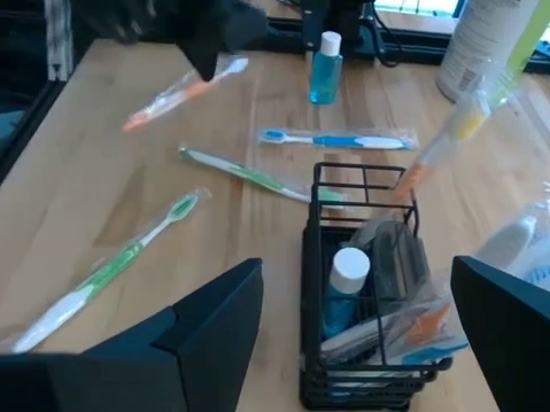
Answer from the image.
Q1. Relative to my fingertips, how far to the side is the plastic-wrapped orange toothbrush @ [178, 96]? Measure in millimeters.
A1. Left by 199 millimeters.

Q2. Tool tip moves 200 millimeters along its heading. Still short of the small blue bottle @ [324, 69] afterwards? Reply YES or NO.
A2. YES.

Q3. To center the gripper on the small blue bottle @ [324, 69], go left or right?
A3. Left.

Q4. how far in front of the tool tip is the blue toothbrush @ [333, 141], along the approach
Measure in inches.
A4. About 13.7 inches.

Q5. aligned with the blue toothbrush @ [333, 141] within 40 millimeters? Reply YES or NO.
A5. YES.

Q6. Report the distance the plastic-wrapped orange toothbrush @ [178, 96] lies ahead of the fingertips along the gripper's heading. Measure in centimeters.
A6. About 38.6 centimeters.

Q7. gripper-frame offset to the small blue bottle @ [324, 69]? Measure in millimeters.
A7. Left by 17 millimeters, then up by 52 millimeters, then forward by 393 millimeters.

